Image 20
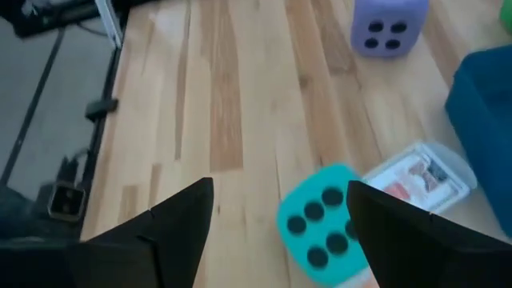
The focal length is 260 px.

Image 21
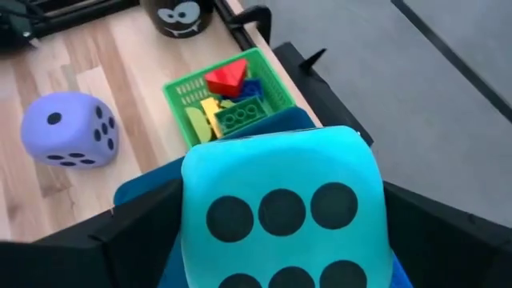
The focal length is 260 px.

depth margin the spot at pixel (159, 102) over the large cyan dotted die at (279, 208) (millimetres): 320
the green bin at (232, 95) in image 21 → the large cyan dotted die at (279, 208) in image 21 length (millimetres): 305
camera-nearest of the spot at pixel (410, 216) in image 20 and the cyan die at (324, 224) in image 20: spot at pixel (410, 216) in image 20
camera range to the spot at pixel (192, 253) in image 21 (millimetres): 93
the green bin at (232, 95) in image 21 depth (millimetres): 378
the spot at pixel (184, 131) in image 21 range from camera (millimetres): 335
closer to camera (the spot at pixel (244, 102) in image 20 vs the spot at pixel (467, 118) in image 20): spot at pixel (467, 118) in image 20
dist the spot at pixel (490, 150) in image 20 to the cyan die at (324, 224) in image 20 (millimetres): 171
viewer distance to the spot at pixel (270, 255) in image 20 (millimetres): 282
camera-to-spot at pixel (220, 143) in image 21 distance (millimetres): 97
